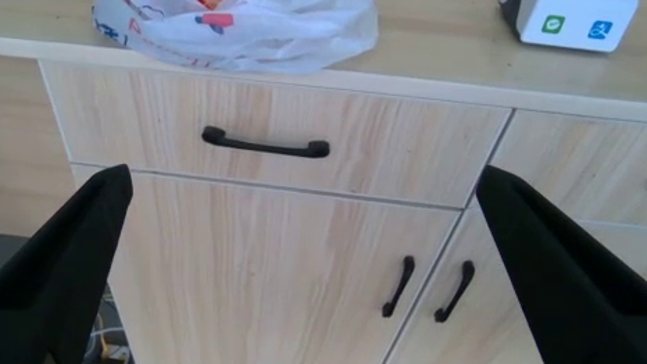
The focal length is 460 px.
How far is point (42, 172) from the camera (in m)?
1.239
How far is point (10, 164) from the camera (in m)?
1.230
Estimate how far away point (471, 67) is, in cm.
43.1
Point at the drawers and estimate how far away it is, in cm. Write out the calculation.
Pixel: (263, 104)
Edges: (55, 111), (487, 159)
Span in the image = sqrt((487 - 55)**2 + (159 - 111)**2) = 435 px
Physical span ~ 44.7 cm
Depth = focal length * physical span / span in the image = 460 * 44.7 / 435 = 47.3 cm
